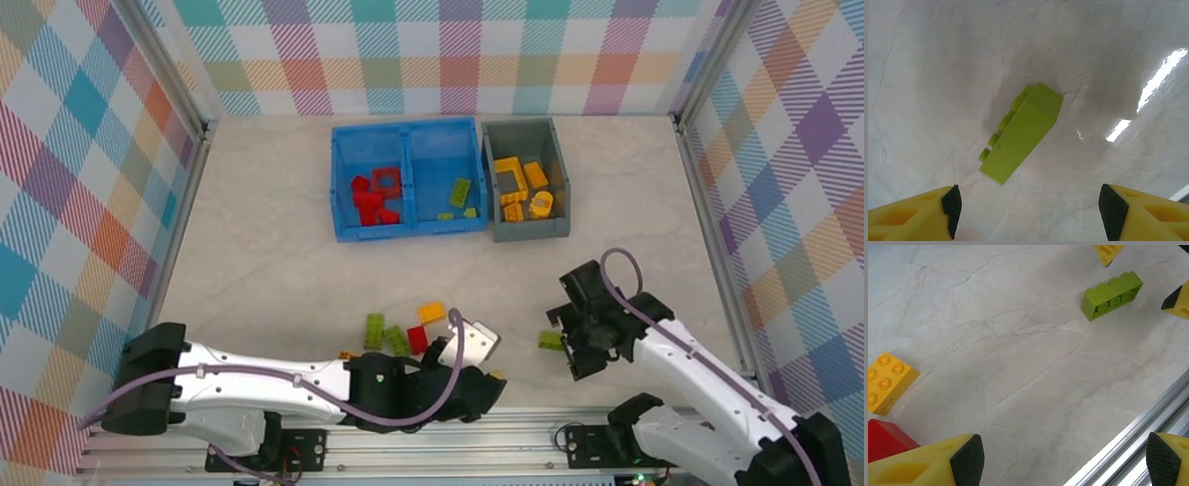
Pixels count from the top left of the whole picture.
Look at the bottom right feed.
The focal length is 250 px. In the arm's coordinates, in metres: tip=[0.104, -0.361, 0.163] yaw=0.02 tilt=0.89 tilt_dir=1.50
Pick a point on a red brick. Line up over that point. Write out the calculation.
Red brick: at (880, 438)
Going straight down, the gripper lands at: (1045, 459)
Gap right in the picture ≈ -0.129 m
Gap up in the picture ≈ 0.015 m
Picture right, in the arm's axes = (cos(yaw), sin(yaw)) = (cos(0.02), sin(0.02)) = (1.000, 0.020)
Picture up, in the arm's axes = (-sin(yaw), cos(yaw)) = (-0.020, 1.000)
Move = gap right × picture right + gap up × picture up = -0.129 × (1.000, 0.020) + 0.015 × (-0.020, 1.000) = (-0.129, 0.012) m
Target = tip + move = (0.104, -0.361) + (-0.129, 0.012) = (-0.025, -0.349) m
Length of the move = √((-0.129)² + 0.012²) = 0.130 m
Already lined up (within 0.02 m)? 0.130 ≥ 0.02, so no
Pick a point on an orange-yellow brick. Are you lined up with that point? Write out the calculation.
Orange-yellow brick: at (881, 381)
Going straight down, the gripper lands at: (1045, 459)
Gap right in the picture ≈ -0.146 m
Gap up in the picture ≈ 0.063 m
Picture right, in the arm's axes = (cos(yaw), sin(yaw)) = (cos(0.02), sin(0.02)) = (1.000, 0.020)
Picture up, in the arm's axes = (-sin(yaw), cos(yaw)) = (-0.020, 1.000)
Move = gap right × picture right + gap up × picture up = -0.146 × (1.000, 0.020) + 0.063 × (-0.020, 1.000) = (-0.147, 0.060) m
Target = tip + move = (0.104, -0.361) + (-0.147, 0.060) = (-0.043, -0.301) m
Length of the move = √((-0.147)² + 0.060²) = 0.159 m
Lined up (within 0.02 m)? 0.159 ≥ 0.02, so no
